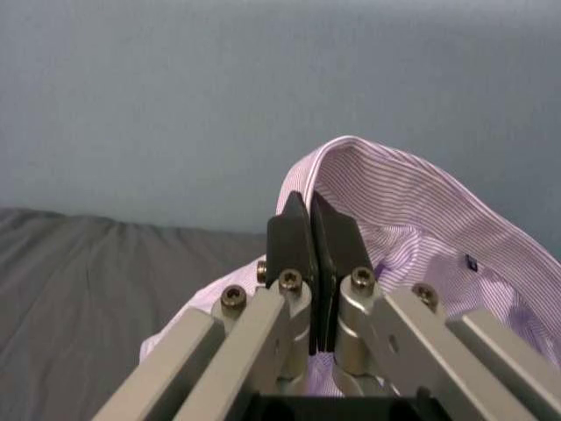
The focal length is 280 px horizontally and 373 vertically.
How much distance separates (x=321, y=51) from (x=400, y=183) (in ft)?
1.163

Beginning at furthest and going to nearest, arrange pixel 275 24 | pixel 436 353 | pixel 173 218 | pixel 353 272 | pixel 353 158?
pixel 173 218 > pixel 275 24 > pixel 353 158 > pixel 353 272 > pixel 436 353

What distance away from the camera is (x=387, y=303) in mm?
76

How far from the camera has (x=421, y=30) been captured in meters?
0.453

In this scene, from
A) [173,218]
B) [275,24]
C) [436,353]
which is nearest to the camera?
[436,353]

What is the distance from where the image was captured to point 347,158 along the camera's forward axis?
0.153m

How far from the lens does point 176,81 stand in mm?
489

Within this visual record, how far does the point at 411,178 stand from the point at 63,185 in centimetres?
66.5

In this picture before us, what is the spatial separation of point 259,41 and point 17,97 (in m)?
0.440

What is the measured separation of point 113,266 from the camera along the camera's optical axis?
512mm

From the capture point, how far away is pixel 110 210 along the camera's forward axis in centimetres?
60.6

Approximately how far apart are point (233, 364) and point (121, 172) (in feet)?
1.949

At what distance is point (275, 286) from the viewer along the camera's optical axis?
3.61 inches

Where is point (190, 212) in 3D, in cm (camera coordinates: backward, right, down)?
(-60.6, -18.6, 0.1)

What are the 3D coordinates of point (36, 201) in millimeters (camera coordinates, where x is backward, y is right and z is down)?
(-598, -512, -17)

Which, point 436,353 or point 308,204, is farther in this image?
point 308,204

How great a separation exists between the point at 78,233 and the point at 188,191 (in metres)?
0.224

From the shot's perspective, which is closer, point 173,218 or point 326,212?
point 326,212

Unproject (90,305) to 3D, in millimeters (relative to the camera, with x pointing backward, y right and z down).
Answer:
(-452, -300, 112)

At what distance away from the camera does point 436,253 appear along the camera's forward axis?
181 millimetres

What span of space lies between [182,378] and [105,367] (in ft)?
1.361

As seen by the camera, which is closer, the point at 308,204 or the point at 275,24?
the point at 308,204

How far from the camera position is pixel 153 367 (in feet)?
0.207
